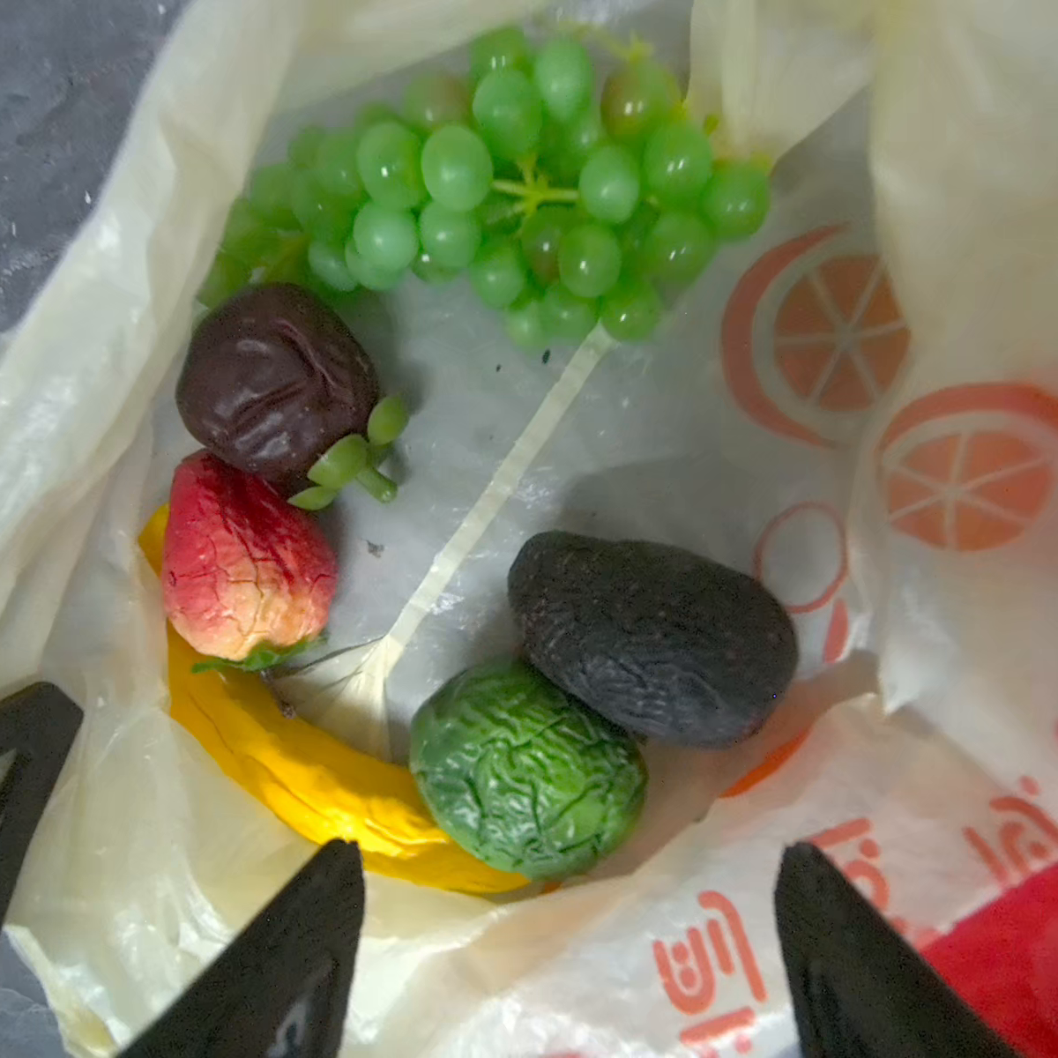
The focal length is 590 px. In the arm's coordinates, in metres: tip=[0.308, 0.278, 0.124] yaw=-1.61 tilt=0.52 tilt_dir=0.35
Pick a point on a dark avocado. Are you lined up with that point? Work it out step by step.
Dark avocado: at (664, 637)
Where the gripper would land: (617, 732)
Offset right in the picture ≈ 0.013 m
Offset up in the picture ≈ 0.025 m
Picture right, in the arm's axes = (cos(yaw), sin(yaw)) = (cos(-1.61), sin(-1.61)) = (-0.039, -0.999)
Picture up, in the arm's axes = (-sin(yaw), cos(yaw)) = (0.999, -0.039)
Move = offset right × picture right + offset up × picture up = 0.013 × (-0.039, -0.999) + 0.025 × (0.999, -0.039) = (0.024, -0.014) m
Goal = tip + move = (0.308, 0.278) + (0.024, -0.014) = (0.332, 0.264) m
Distance to move = √(0.024² + (-0.014)²) = 0.028 m
Lined up (within 0.02 m)? 0.028 ≥ 0.02, so no
